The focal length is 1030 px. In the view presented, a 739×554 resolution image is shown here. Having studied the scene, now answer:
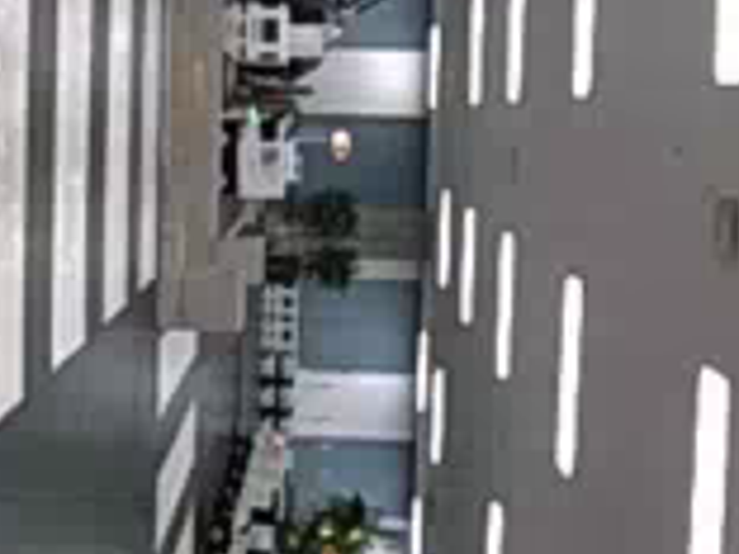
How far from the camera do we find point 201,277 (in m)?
6.875

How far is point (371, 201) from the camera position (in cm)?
1457.1

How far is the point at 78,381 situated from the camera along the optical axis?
182.28 inches

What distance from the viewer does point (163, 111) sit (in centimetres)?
649.3

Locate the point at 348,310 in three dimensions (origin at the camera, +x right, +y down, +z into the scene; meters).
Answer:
(-0.341, 0.448, 14.763)

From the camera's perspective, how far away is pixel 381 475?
14.824m

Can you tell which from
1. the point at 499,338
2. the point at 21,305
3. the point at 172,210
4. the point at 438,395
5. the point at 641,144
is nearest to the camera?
the point at 21,305

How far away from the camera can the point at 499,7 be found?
951.9 cm

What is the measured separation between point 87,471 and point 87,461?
0.159 feet

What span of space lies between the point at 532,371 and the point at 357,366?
23.327 ft

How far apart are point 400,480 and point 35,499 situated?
36.447ft

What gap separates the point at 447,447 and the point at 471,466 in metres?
1.742

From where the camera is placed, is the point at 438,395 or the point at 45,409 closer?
the point at 45,409

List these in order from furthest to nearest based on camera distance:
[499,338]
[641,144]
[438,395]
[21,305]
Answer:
[438,395] → [499,338] → [641,144] → [21,305]

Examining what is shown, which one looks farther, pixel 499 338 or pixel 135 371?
pixel 499 338

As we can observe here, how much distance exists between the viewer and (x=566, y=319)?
681.8 centimetres

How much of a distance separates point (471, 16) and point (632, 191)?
246.61 inches

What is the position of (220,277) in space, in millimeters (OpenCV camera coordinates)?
(-1015, -5, 6896)

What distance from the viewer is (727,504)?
4249mm

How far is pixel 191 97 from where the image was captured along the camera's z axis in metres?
7.084

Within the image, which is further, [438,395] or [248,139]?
[438,395]

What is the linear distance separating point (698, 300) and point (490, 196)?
535.6 cm

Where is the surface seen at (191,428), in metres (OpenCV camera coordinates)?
(-1.525, 1.275, 8.799)
